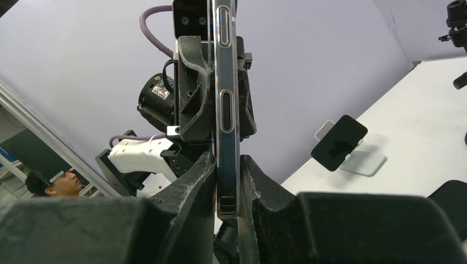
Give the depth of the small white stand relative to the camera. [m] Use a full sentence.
Measured from the camera, the small white stand is 0.577 metres away.
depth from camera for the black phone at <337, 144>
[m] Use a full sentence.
The range from the camera to the black phone at <337, 144> is 0.579 metres.
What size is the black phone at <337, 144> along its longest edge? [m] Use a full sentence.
At its longest, the black phone at <337, 144> measures roughly 0.141 metres.
